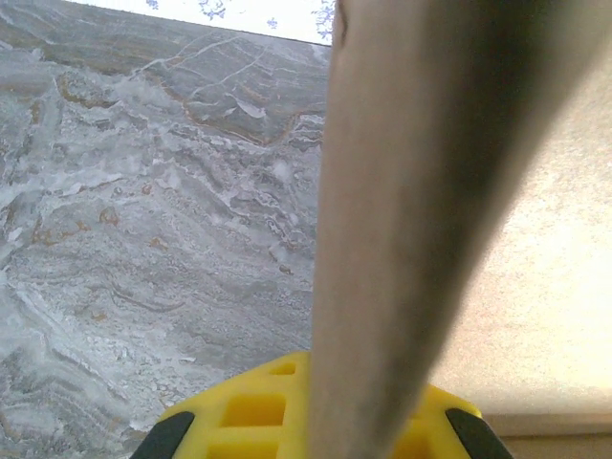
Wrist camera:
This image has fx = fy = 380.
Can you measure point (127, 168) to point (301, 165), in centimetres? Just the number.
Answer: 14.4
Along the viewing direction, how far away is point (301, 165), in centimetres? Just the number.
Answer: 33.5
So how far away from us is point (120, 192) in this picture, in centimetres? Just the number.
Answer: 29.0
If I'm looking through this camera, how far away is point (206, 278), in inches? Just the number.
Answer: 10.9
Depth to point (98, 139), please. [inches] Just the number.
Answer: 12.0
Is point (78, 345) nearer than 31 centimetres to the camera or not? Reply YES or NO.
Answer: YES.
